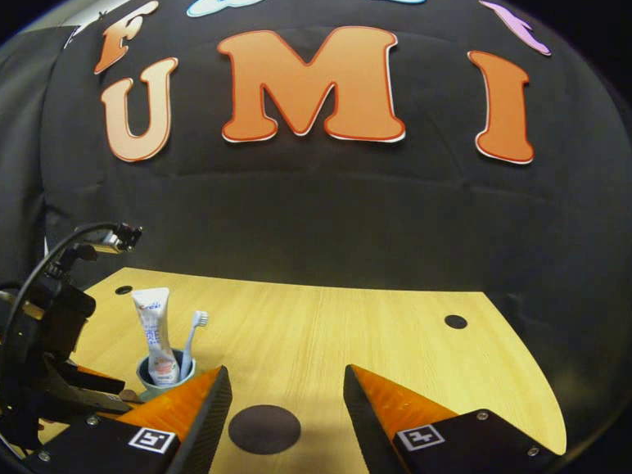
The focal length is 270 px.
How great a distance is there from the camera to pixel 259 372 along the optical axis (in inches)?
13.88

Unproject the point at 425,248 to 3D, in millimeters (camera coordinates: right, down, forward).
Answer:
(247, 24, 559)

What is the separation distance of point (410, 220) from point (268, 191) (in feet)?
1.041

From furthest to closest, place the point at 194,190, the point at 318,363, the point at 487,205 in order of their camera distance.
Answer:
1. the point at 194,190
2. the point at 487,205
3. the point at 318,363

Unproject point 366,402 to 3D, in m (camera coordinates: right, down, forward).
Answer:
(0.027, 0.087, 0.100)

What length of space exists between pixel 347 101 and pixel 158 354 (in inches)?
22.24

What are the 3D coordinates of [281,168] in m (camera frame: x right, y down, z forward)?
(-0.071, -0.168, 0.544)

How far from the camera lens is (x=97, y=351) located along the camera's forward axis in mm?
343

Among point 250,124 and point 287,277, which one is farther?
point 287,277

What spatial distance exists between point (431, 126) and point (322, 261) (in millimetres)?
422

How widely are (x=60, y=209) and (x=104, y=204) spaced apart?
0.218m

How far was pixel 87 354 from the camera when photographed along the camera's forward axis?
0.326 meters

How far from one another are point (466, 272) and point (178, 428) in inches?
25.55

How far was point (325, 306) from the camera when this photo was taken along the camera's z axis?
554 mm

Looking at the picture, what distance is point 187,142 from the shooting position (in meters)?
0.549

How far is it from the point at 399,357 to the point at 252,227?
0.452 m

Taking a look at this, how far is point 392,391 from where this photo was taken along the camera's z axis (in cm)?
10.5

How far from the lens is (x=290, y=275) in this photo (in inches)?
25.75

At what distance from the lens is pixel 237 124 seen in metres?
0.515

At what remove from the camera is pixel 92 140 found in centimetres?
56.1

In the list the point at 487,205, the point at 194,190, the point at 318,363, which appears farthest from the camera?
the point at 194,190

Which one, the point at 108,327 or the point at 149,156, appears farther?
the point at 149,156

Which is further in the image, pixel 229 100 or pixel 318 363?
pixel 229 100
